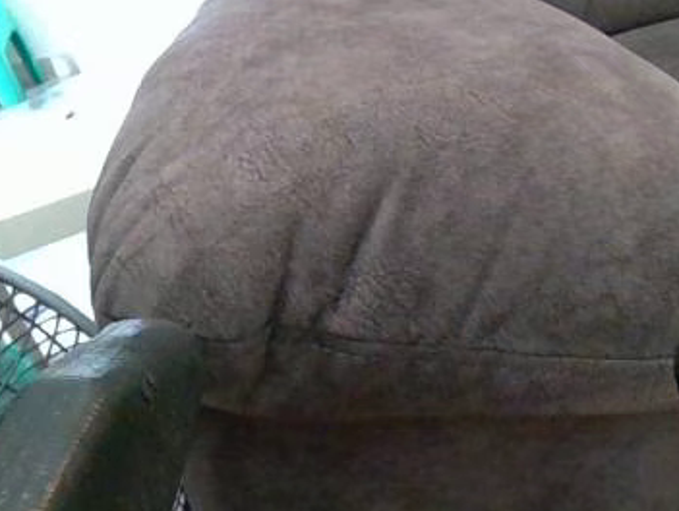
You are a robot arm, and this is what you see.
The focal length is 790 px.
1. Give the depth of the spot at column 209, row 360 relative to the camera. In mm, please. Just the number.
230
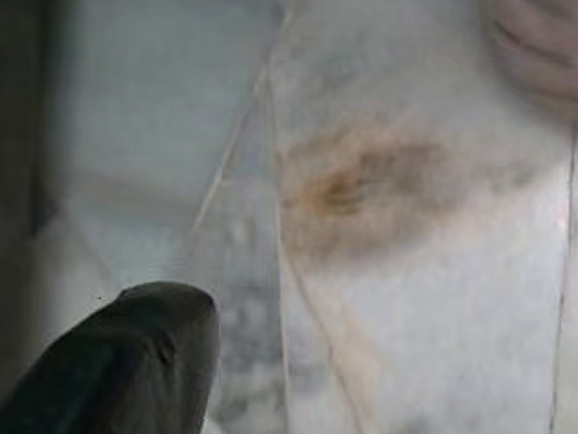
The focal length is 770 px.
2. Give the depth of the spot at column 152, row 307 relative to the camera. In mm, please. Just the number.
89
